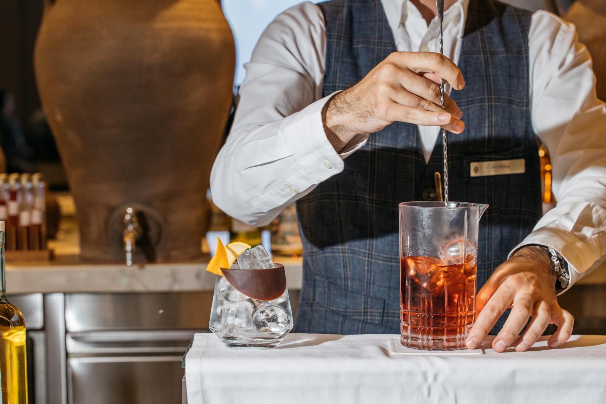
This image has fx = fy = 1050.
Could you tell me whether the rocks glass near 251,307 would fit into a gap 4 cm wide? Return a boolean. False
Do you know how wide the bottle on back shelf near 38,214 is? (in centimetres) 3 cm.
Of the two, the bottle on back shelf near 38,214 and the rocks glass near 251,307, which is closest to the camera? The rocks glass.
